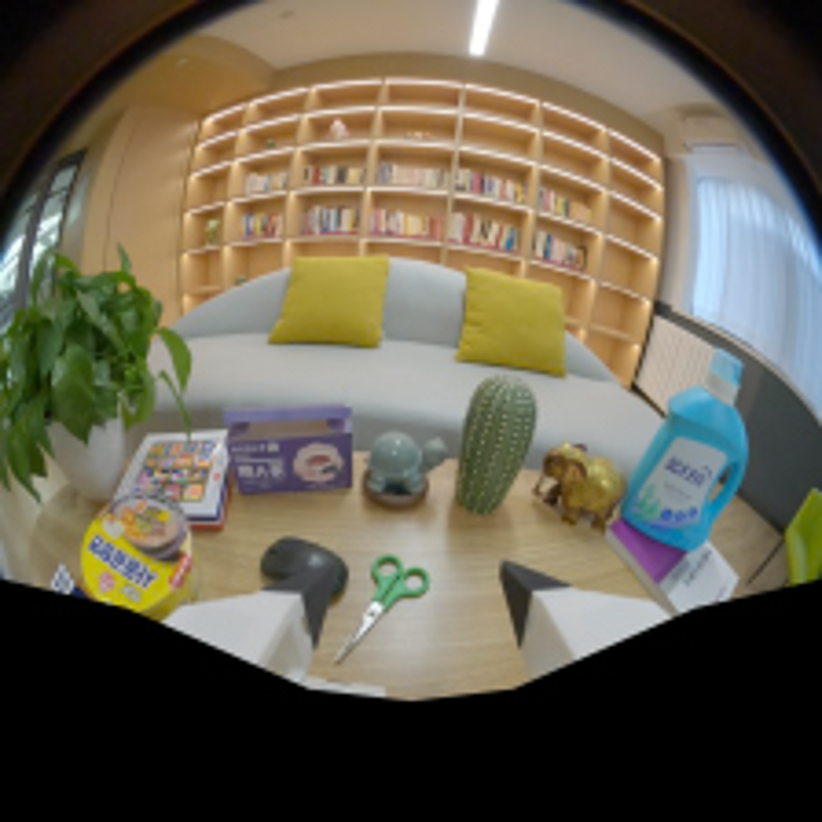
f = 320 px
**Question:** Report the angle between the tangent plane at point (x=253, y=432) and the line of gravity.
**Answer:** 15 deg

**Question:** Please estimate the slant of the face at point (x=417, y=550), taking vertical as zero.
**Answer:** 90 deg

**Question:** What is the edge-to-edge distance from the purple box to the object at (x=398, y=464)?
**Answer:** 2.6 cm

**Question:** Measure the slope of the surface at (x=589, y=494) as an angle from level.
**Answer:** 81 deg

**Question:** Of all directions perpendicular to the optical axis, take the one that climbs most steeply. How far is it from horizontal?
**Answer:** 60 deg

